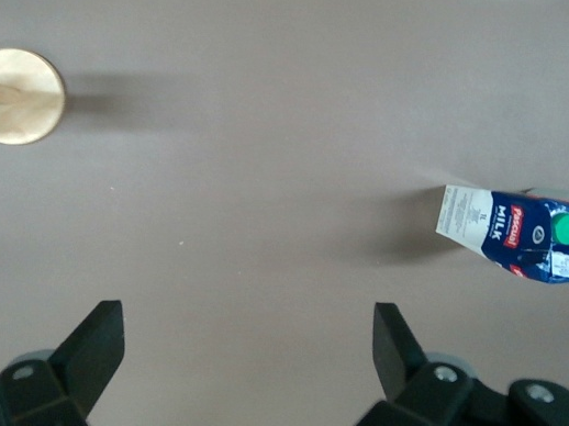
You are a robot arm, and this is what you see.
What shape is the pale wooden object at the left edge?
The part of it in view has a rounded, disc-like outline.
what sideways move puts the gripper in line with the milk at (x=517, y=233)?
right by 10.5 inches
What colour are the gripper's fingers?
Black
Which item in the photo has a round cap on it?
The milk carton
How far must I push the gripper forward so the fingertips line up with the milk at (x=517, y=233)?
11.0 inches
